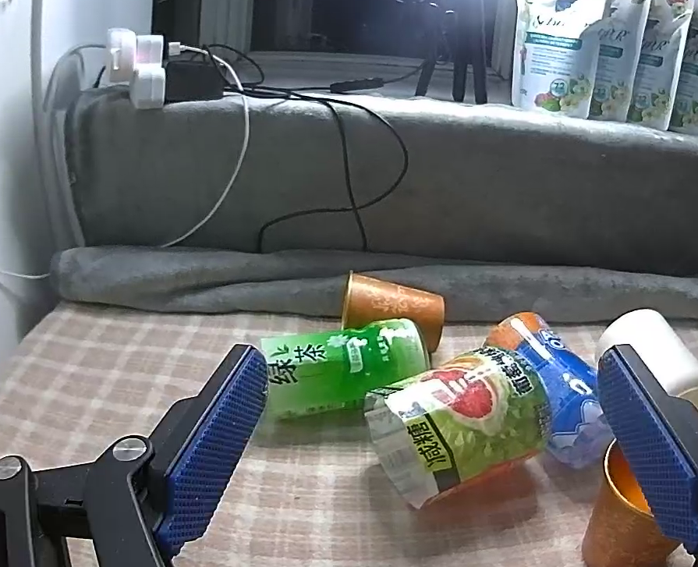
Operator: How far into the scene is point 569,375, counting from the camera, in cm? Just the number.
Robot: 29.2
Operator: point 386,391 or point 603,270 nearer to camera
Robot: point 386,391
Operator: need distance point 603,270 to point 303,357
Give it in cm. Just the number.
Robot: 32.3
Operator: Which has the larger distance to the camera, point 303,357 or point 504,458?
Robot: point 303,357
